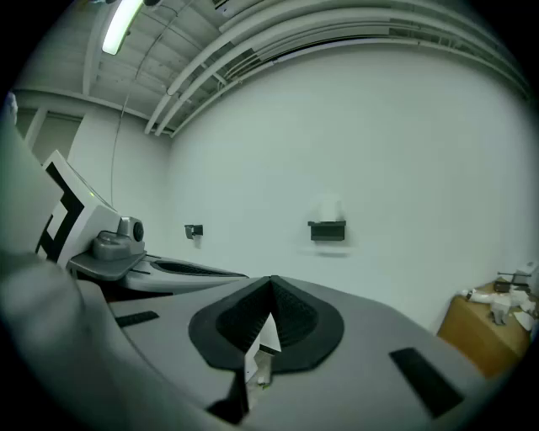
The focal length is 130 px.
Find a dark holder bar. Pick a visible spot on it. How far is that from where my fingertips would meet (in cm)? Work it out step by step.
Where the fingertips would meet: at (262, 273), depth ~ 10.7 cm
Dark holder bar: at (322, 231), depth ~ 61.4 cm
Ahead = object depth - fingertip depth = 61.4 - 10.7 = 50.7 cm
Right of the fingertips ~ 27.4 cm
Down from the fingertips ~ 3.3 cm
Straight-line distance = sqrt(ahead**2 + right**2 + down**2) = sqrt(50.7**2 + 27.4**2 + 3.3**2) = 57.7 cm
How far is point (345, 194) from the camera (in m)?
0.57
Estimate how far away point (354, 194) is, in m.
0.55
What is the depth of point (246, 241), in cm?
85.2
